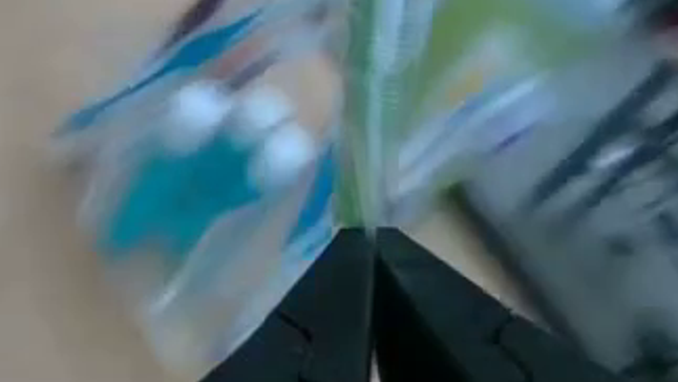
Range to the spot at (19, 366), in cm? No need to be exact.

approximately 27 centimeters

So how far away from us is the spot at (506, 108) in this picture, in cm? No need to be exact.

approximately 24 centimeters

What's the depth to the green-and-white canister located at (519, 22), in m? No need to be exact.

approximately 0.41 meters

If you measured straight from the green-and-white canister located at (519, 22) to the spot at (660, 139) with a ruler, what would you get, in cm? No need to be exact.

approximately 284 centimeters

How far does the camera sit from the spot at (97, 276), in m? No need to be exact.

approximately 0.32 meters

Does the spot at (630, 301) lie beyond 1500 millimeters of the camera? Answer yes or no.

yes

